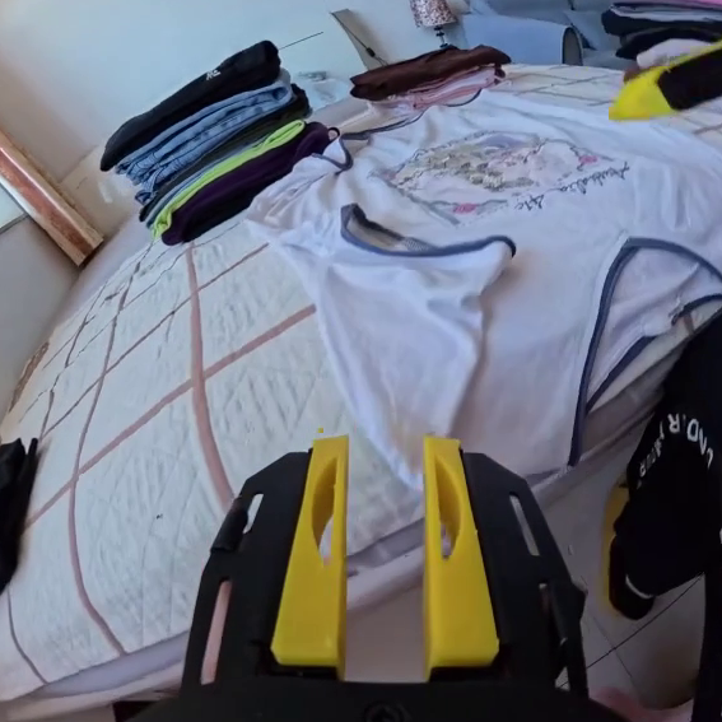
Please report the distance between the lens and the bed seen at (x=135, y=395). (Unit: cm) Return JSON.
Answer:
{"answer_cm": 34.4}
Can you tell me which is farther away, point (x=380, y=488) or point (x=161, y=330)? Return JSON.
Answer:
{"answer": "point (x=161, y=330)"}
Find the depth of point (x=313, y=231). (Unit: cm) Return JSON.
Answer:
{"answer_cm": 40.5}
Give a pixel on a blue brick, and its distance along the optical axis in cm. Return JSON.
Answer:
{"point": null, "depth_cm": null}
